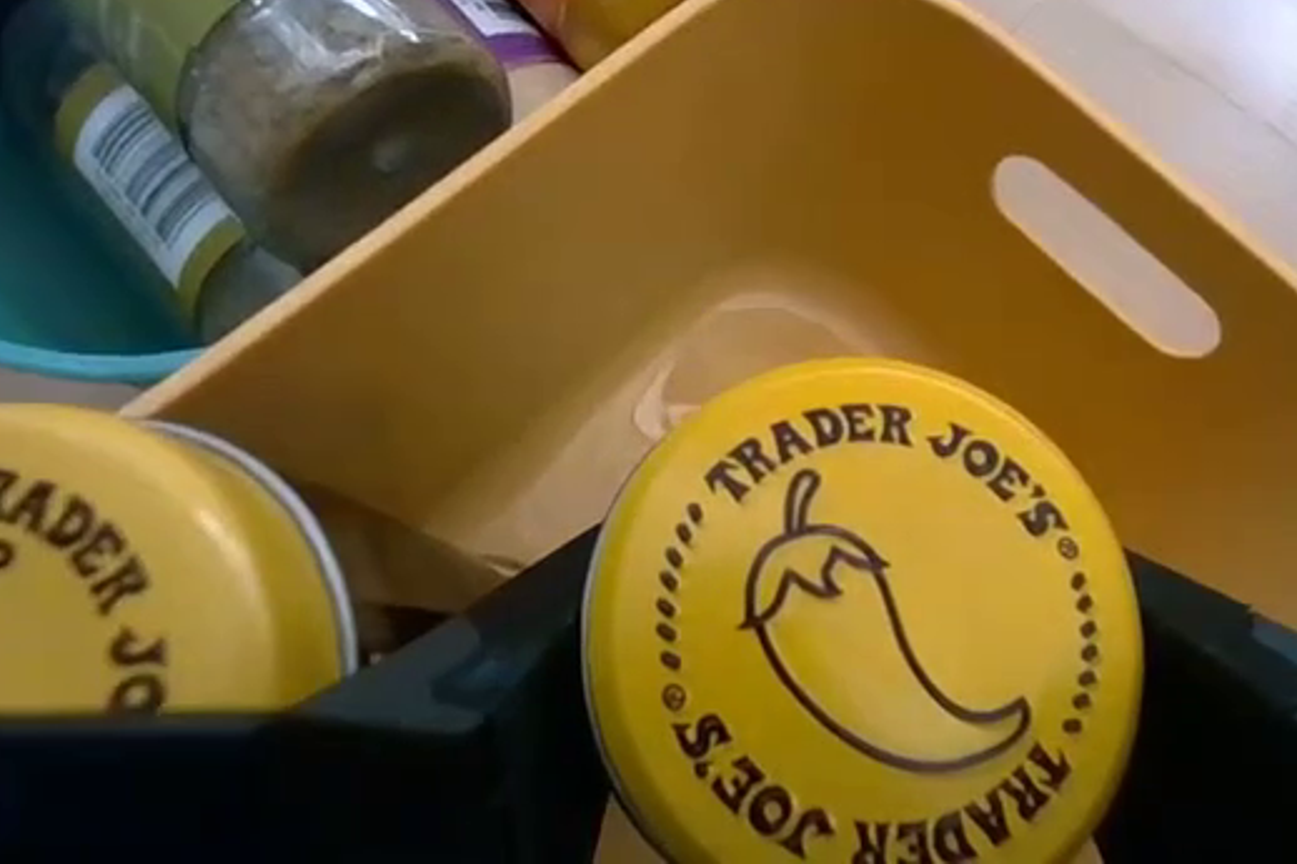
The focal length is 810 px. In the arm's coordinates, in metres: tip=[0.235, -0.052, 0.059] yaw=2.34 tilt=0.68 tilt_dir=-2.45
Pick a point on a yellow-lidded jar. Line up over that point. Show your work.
Yellow-lidded jar: at (862, 617)
Going straight down, the gripper lands at: (836, 554)
Error right in the image ≈ -0.005 m, ignoring height (the point only appears right of the landing spot because of the viewpoint)
Error up in the image ≈ -0.011 m
Image right, in the arm's axes = (cos(yaw), sin(yaw)) = (cos(2.34), sin(2.34)) = (-0.696, 0.718)
Image up, in the arm's axes = (-sin(yaw), cos(yaw)) = (-0.718, -0.696)
Move = error right · image right + error up · image up = -0.005 · (-0.696, 0.718) + (-0.011) · (-0.718, -0.696) = (0.011, 0.004) m
New position = tip + move = (0.235, -0.052) + (0.011, 0.004) = (0.246, -0.048) m
Length of the move = √(0.011² + 0.004²) = 0.012 m
Lined up to begin with (within 0.02 m)? 0.012 < 0.02, so yes
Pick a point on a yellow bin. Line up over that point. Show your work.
Yellow bin: at (1138, 389)
Going straight down, the gripper lands at: (836, 554)
Error right in the image ≈ 0.058 m
Error up in the image ≈ 0.033 m
Image right, in the arm's axes = (cos(yaw), sin(yaw)) = (cos(2.34), sin(2.34)) = (-0.696, 0.718)
Image up, in the arm's axes = (-sin(yaw), cos(yaw)) = (-0.718, -0.696)
Move = error right · image right + error up · image up = 0.058 · (-0.696, 0.718) + 0.033 · (-0.718, -0.696) = (-0.064, 0.019) m
New position = tip + move = (0.235, -0.052) + (-0.064, 0.019) = (0.171, -0.033) m
Length of the move = √((-0.064)² + 0.019²) = 0.067 m
Lined up to begin with (within 0.02 m)? 0.067 ≥ 0.02, so no
